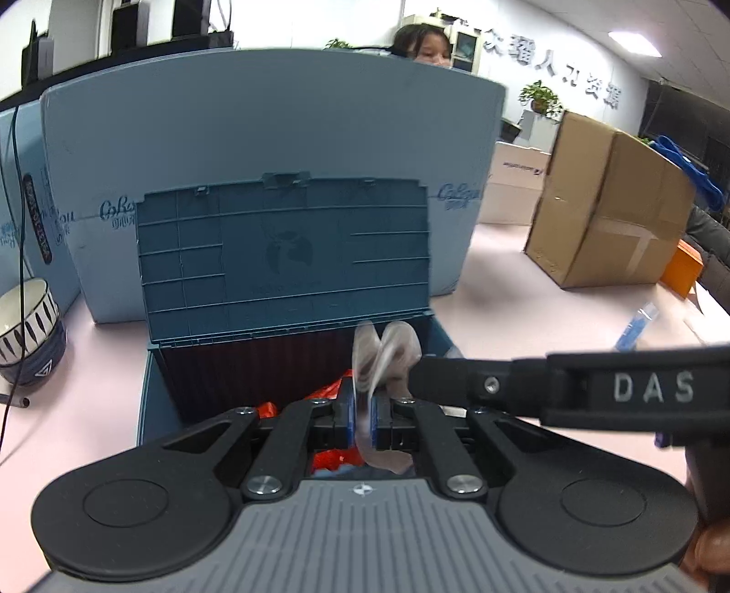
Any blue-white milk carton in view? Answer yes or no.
No.
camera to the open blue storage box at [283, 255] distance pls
Approximately 22 cm.
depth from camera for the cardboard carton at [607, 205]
Approximately 41 cm.
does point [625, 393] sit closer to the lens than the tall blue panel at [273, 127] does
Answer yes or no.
Yes.
